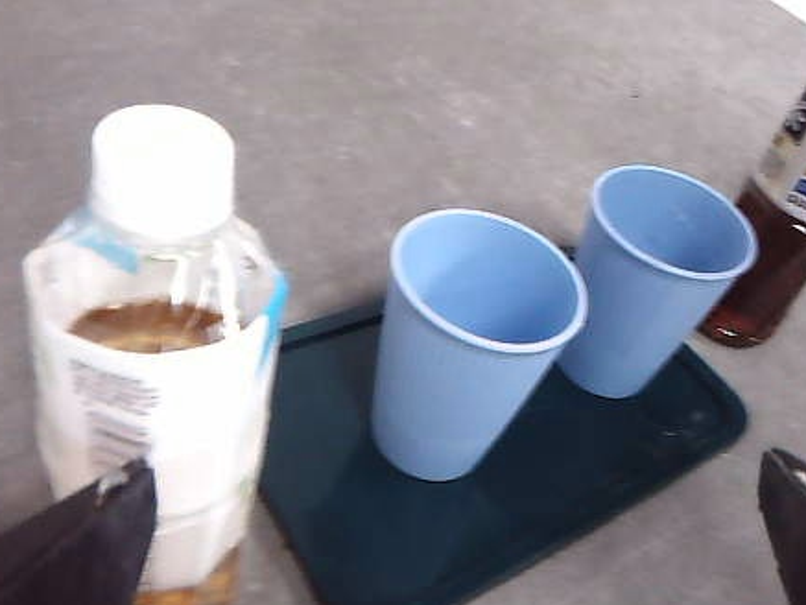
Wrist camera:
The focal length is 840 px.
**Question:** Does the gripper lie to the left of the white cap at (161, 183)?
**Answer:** no

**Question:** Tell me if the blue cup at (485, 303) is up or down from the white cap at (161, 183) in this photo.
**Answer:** down

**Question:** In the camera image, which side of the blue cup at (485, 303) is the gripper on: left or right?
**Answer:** left

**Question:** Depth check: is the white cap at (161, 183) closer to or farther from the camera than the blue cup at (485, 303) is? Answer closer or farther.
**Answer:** closer

